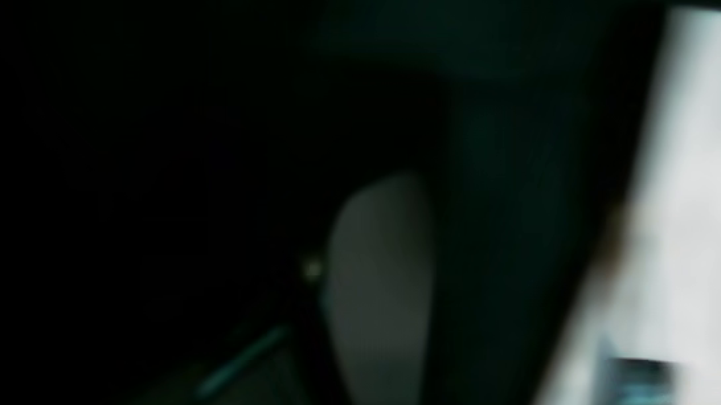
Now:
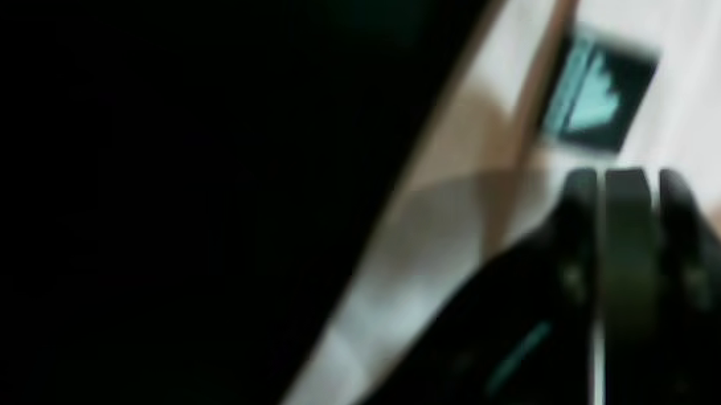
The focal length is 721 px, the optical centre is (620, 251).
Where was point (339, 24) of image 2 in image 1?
[503, 355]
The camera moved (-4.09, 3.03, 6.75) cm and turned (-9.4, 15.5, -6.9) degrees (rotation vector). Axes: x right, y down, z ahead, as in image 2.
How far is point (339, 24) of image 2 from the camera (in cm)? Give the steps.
Same point in image 1: (503, 355)
Lens distortion: small
Without the rotation = (503, 355) rotated by (9.4, -15.5, 6.9) degrees = (285, 211)
Disparity in y = 211 - 24 = 187 px
Pixels from centre = 211 - 251 = -40 px
Depth = (focal length × move down - pixels from centre × move ahead) / disparity = (721 × 3.03 - (-40) × 6.75) / 187 = (2184.63 - (-270)) / 187 = 2454.63 / 187 = 13.1 cm
